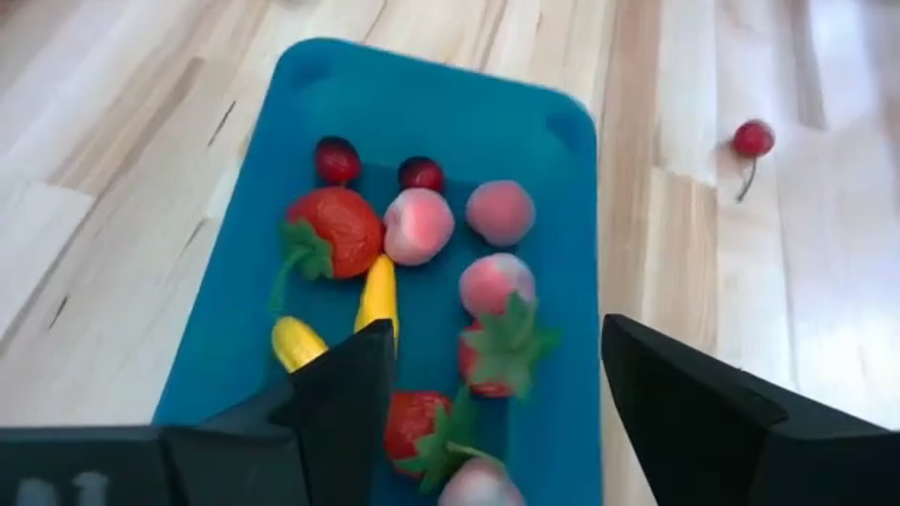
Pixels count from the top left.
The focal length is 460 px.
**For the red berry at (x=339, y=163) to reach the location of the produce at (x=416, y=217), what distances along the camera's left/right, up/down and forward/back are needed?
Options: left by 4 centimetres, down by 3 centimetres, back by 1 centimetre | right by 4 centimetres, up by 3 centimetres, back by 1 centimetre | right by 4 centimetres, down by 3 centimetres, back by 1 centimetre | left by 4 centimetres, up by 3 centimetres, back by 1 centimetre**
right by 4 centimetres, down by 3 centimetres, back by 1 centimetre

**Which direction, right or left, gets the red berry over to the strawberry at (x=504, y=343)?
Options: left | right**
right

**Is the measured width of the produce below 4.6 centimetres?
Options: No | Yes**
Yes

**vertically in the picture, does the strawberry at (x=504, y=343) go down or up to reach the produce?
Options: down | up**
up

